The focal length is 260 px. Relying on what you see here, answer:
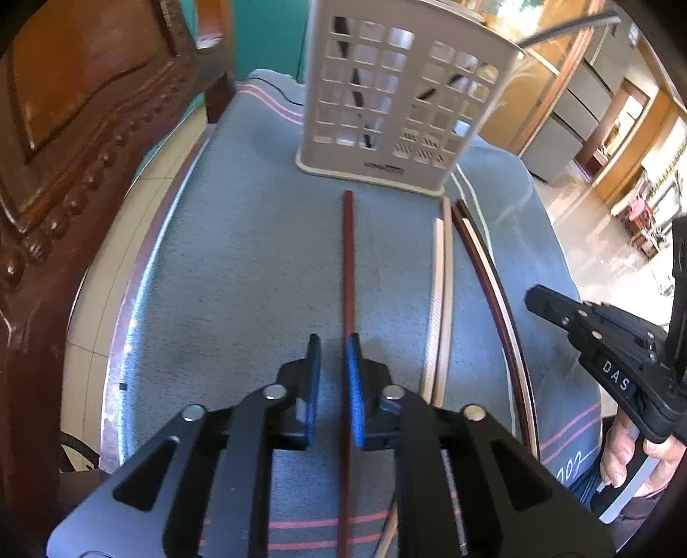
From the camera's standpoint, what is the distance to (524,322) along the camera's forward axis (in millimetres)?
160

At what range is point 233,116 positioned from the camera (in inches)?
7.42

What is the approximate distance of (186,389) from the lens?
0.104 meters

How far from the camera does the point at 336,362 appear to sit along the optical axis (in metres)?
0.130

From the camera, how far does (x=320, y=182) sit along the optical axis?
0.197 meters

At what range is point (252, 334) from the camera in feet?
0.422

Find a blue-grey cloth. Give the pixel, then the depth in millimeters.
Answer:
[241,258], 148 millimeters

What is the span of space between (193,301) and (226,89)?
8.80 inches

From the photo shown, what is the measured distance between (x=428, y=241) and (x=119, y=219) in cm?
86.7

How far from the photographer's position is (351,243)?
167 millimetres

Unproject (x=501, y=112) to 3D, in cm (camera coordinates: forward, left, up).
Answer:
(75.2, -68.0, 66.1)

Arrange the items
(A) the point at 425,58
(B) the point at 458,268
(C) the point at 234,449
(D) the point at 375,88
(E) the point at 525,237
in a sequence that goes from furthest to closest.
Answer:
1. (E) the point at 525,237
2. (B) the point at 458,268
3. (D) the point at 375,88
4. (A) the point at 425,58
5. (C) the point at 234,449

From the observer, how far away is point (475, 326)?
0.154 meters

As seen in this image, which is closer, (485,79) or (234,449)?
(234,449)

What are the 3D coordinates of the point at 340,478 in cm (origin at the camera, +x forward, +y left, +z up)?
(9.8, -0.3, -9.7)

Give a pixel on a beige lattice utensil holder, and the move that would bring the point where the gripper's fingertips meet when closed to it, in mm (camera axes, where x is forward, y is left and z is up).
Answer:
[399, 99], offset (15, -45, 154)

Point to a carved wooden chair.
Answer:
(65, 150)

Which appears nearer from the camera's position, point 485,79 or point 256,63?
point 485,79

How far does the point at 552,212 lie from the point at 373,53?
5.665 feet

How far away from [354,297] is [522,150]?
3.137ft
